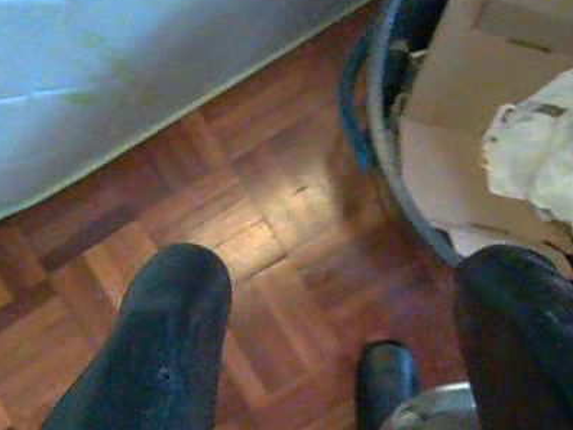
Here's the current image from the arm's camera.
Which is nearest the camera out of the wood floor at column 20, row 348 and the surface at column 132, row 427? surface at column 132, row 427
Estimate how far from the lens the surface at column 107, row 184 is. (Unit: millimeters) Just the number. 678
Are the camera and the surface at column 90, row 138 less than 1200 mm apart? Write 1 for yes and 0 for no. 1
